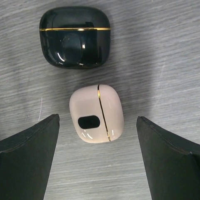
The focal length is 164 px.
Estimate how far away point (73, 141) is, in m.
0.174
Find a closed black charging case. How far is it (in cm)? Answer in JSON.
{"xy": [74, 36], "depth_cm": 11.3}
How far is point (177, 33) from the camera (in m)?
0.128
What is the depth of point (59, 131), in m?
0.170
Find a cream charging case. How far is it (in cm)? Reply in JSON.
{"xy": [96, 113], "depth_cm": 13.6}
